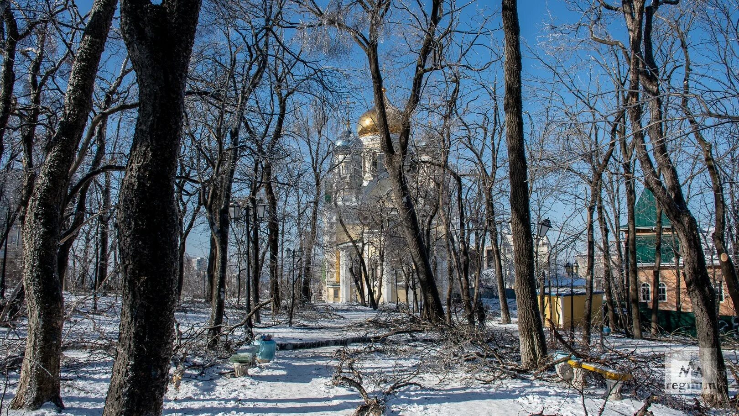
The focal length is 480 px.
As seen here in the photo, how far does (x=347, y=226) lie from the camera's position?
31.1m

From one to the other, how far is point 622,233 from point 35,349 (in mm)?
22668

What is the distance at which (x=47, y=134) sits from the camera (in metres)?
8.86

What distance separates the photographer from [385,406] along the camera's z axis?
5.62 m

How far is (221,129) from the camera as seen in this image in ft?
29.3

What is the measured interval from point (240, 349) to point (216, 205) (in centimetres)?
316

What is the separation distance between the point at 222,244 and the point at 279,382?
3.05 meters

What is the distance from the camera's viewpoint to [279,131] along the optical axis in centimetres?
1150

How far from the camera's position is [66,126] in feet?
17.5

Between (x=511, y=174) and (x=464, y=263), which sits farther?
(x=464, y=263)

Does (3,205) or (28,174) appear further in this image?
(3,205)

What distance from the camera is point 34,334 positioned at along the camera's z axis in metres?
5.09

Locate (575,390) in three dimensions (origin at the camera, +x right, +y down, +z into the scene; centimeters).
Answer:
(260, 230, 603)

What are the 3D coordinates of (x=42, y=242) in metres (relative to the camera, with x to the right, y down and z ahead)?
(-3.54, 0.37, 5.17)

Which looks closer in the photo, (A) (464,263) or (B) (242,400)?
(B) (242,400)

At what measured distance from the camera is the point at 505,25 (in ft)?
24.4

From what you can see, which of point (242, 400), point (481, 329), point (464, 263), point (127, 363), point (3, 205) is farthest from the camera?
point (3, 205)

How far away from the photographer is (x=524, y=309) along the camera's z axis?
23.5ft

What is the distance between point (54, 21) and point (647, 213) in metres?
25.1

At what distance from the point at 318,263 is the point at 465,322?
14.7 m

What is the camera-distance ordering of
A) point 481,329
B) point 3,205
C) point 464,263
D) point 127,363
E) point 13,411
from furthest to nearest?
point 3,205
point 464,263
point 481,329
point 13,411
point 127,363

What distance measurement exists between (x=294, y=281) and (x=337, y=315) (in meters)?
4.08

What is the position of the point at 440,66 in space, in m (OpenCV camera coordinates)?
(1.59, -3.16, 10.72)
